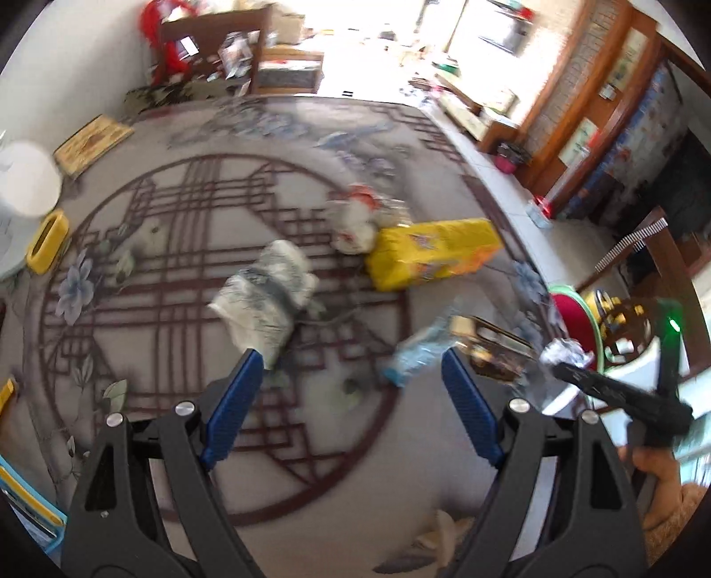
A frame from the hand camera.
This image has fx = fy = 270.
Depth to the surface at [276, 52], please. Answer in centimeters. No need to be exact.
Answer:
137 centimeters
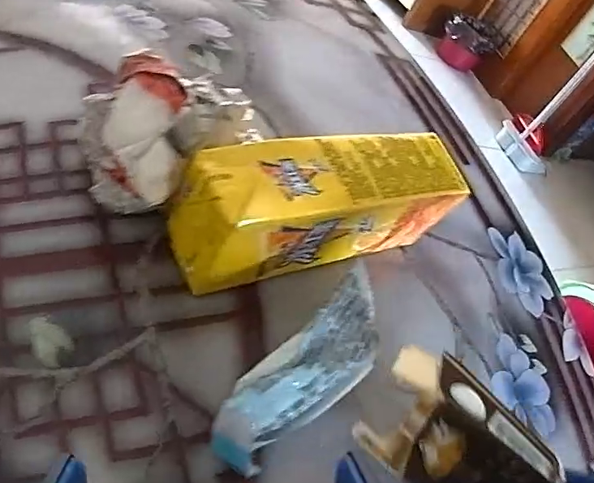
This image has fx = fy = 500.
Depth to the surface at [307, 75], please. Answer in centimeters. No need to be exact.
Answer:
35 centimeters
